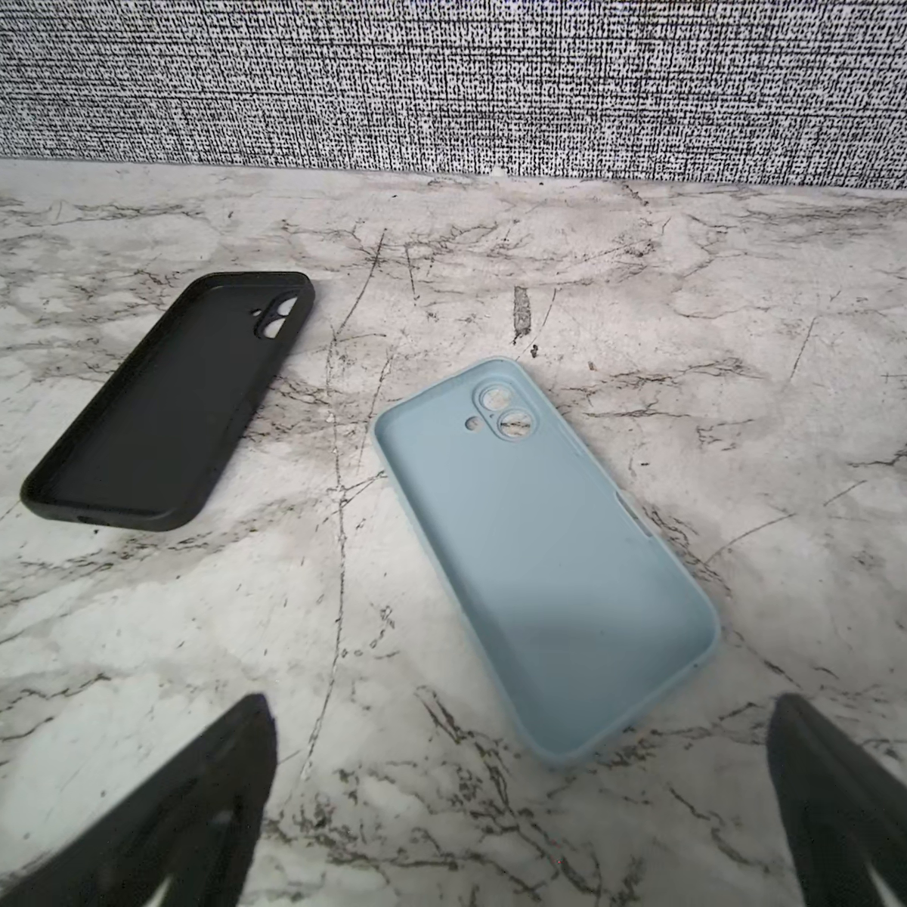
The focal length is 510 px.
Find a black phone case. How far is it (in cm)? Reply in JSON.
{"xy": [138, 458], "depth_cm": 21.8}
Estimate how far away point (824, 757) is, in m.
0.077
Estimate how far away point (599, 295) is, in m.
0.287
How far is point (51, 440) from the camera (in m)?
0.234
